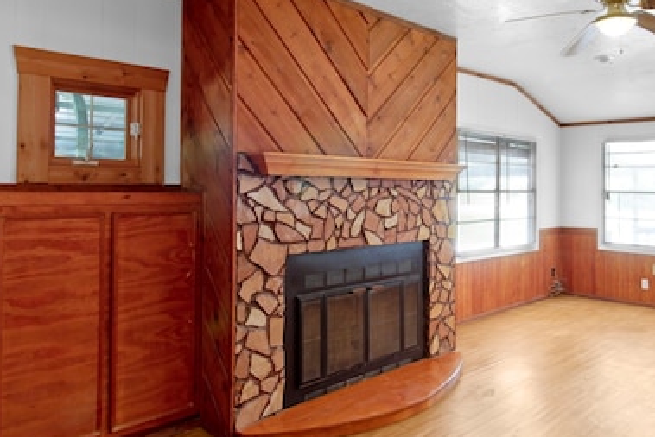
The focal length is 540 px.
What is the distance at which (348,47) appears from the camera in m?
3.50

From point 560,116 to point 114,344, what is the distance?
18.9 ft

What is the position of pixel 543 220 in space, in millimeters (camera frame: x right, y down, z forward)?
(2728, 22, 6463)

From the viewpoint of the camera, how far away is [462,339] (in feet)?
16.2

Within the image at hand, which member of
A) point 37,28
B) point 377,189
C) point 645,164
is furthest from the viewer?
point 645,164

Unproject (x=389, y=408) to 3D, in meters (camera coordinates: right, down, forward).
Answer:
(0.39, 1.14, 3.25)

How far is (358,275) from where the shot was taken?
12.0 ft

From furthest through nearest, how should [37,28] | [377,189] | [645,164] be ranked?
[645,164] > [377,189] > [37,28]

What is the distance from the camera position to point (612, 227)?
6.40 metres

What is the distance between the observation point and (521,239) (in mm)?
6257

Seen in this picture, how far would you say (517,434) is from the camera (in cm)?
302

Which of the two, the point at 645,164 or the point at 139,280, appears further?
the point at 645,164

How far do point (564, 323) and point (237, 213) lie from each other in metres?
3.95

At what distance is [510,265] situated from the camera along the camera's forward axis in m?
6.04

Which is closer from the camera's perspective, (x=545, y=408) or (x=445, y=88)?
(x=545, y=408)

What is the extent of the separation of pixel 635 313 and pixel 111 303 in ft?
17.8

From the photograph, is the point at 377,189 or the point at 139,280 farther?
the point at 377,189

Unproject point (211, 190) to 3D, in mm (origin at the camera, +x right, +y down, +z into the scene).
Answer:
(-655, -165, 3211)

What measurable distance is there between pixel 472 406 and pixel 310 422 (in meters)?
1.08

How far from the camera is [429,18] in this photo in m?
3.76

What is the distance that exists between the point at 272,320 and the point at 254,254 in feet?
1.35

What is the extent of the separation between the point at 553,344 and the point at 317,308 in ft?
8.28

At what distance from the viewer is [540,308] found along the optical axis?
6.08 metres
